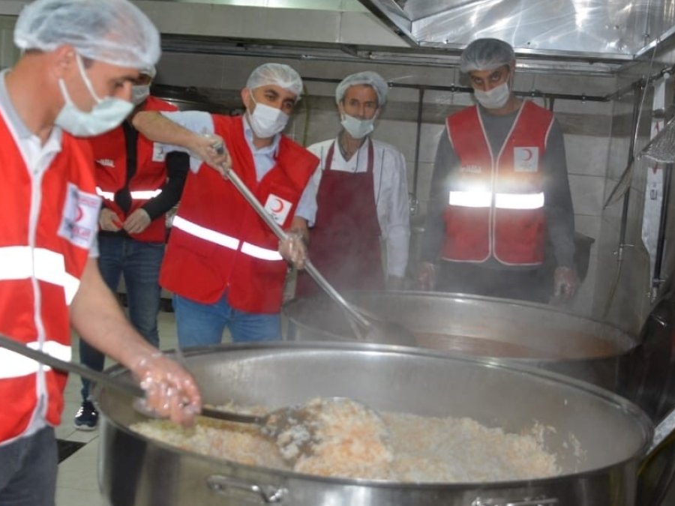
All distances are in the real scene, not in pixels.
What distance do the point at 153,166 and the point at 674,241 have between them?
6.21ft

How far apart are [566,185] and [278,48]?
2361mm

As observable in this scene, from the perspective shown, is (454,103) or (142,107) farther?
(454,103)

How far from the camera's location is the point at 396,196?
142 inches

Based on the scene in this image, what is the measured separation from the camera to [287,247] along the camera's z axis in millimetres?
2554

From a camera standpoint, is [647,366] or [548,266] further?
[548,266]

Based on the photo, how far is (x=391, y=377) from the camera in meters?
2.04

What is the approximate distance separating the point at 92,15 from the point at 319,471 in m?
0.87

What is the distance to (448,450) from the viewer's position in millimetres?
1909

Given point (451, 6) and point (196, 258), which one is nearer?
point (196, 258)

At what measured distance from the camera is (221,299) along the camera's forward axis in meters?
2.77

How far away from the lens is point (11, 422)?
4.51 ft

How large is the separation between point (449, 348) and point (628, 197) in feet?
5.91

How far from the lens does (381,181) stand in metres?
3.61

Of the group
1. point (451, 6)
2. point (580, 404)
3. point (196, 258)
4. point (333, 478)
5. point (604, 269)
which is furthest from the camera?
point (604, 269)

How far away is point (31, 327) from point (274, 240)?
1.46 metres

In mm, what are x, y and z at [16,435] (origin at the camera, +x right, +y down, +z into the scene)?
(-509, 289, 1405)

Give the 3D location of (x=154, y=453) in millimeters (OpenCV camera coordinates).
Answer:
(-281, 307, 1361)

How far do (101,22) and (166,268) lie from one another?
1.47 metres

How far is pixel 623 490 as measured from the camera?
4.75ft

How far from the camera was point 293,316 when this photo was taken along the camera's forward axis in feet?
8.10

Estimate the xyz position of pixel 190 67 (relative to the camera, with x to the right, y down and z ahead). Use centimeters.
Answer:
(-93, -118, 562)

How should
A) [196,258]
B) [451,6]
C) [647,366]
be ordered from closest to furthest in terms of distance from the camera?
[647,366] < [196,258] < [451,6]
